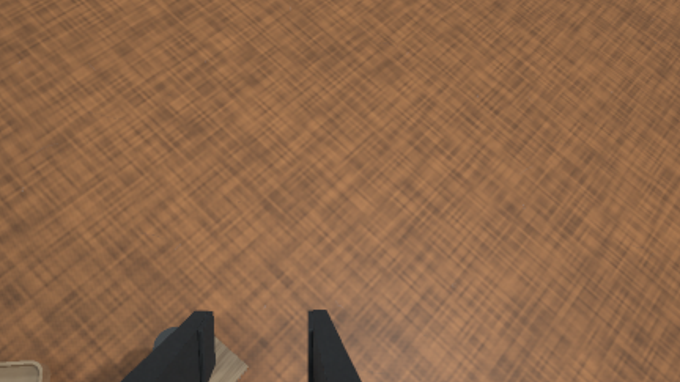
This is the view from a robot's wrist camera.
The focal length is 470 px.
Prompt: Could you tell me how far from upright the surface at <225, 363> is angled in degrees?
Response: 90

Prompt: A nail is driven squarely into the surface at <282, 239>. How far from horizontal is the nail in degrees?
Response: 90

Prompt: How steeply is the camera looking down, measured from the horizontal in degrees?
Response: 62

